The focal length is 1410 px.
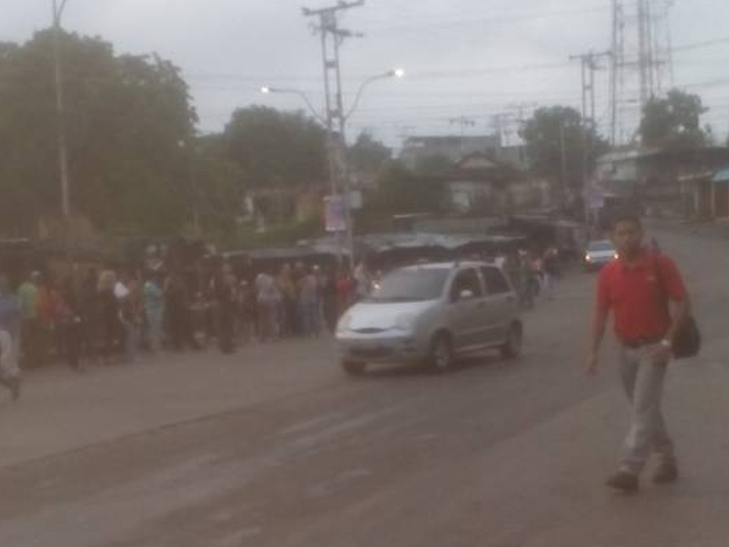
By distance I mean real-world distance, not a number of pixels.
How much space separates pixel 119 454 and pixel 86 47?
36094mm

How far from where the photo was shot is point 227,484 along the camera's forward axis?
36.7 feet

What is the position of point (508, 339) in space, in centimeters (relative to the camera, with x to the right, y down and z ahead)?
(234, 108, 2303)

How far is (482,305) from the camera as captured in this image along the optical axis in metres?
22.3

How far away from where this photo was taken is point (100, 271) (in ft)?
94.5

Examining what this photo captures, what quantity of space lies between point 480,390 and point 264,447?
5268mm

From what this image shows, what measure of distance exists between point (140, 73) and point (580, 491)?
40.7 metres

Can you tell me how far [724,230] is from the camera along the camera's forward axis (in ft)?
233

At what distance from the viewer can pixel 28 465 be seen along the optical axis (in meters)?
12.8

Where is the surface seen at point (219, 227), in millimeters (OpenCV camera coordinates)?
(-5665, -1790, 55071)

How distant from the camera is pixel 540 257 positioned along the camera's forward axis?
50640mm

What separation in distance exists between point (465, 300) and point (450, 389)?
3.62 m

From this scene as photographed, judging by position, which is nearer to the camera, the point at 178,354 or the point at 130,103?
the point at 178,354

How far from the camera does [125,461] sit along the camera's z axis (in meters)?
12.8

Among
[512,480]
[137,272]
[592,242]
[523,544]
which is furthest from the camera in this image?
[592,242]

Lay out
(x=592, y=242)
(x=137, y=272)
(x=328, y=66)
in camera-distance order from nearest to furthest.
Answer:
(x=137, y=272) → (x=328, y=66) → (x=592, y=242)

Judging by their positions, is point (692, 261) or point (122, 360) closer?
point (122, 360)

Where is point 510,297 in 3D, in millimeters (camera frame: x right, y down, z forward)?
(2424, 396, 23430)

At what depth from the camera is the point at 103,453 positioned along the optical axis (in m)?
13.4

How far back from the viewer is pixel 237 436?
562 inches

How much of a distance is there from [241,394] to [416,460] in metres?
7.33

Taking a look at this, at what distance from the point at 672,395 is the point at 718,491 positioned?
6.25m

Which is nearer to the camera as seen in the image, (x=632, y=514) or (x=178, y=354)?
(x=632, y=514)
